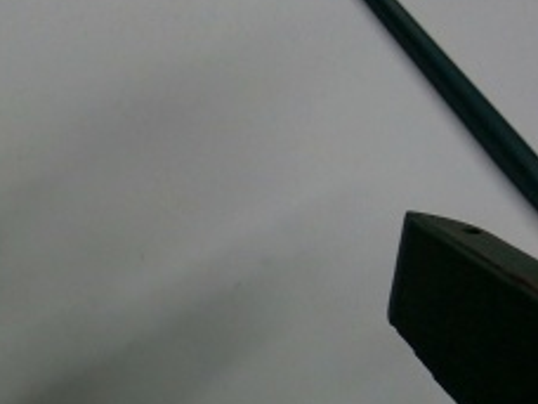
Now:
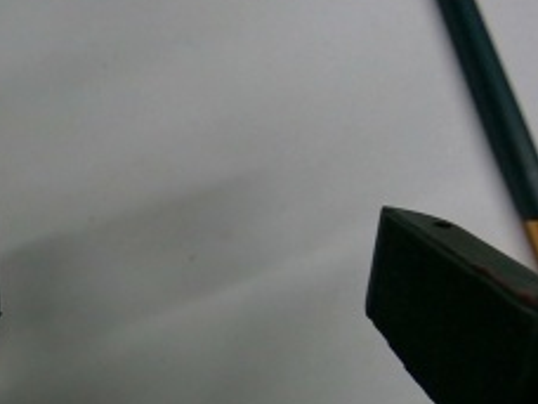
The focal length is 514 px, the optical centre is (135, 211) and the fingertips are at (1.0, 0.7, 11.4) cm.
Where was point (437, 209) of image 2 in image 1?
[456, 212]
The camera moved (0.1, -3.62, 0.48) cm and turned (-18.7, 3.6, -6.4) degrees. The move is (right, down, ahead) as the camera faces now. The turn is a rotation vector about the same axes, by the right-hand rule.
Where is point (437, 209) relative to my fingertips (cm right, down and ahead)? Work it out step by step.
Same point in image 1: (456, 212)
Lens distortion: small
Without the rotation = (456, 212) rotated by (18.7, -3.6, 6.4) degrees = (432, 77)
Shift in y = 77 - 209 = -132 px
Pixels from centre = 77 - 211 = -134 px
Depth = (focal length × move down - pixels from centre × move ahead) / shift = (514 × (-3.62) - (-134) × 0.48) / (-132) = (-1860.68 - (-64.32)) / (-132) = -1796.36 / (-132) = 13.6 cm
Right of the camera = (x - centre x) × depth / focal length = (437 - 135) × 13.6 / 514 = 8.0 cm
Down from the camera = (y - centre y) × depth / focal length = (209 - 211) × 13.6 / 514 = -0.1 cm
From the fingertips = (right, down, depth) - fingertips = (8.0, -0.1, 13.6) - (1.0, 0.7, 11.4) = (7.0, -0.8, 2.2) cm
Between the fingers? no
